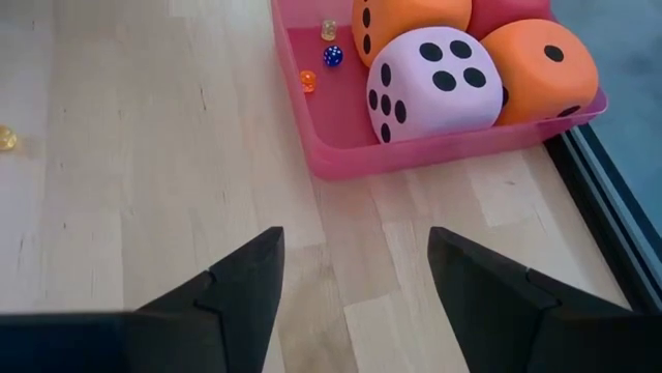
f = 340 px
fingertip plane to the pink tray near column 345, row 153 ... 5.1 in
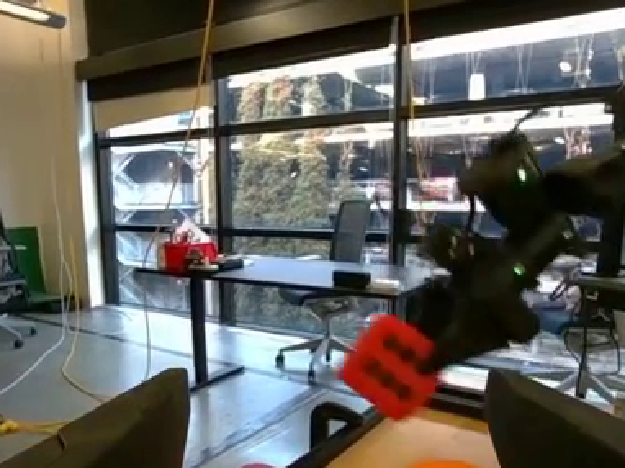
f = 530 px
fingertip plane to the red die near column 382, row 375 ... 13.9 in
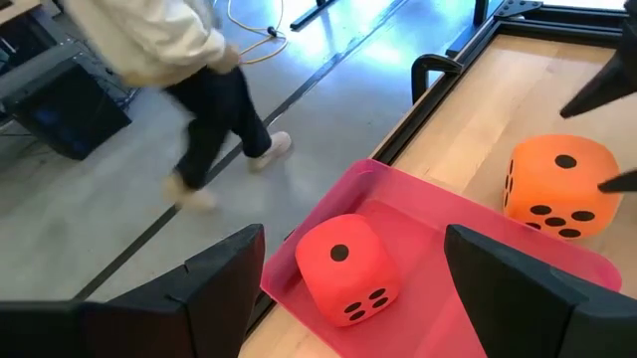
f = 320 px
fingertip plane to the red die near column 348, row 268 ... 5.6 in
